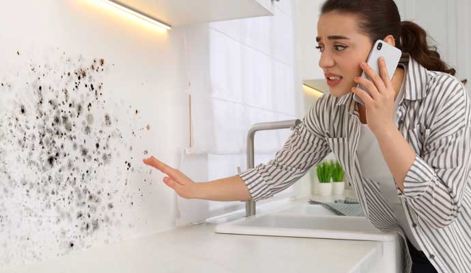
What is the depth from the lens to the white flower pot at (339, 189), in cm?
286.9
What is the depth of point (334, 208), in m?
2.125
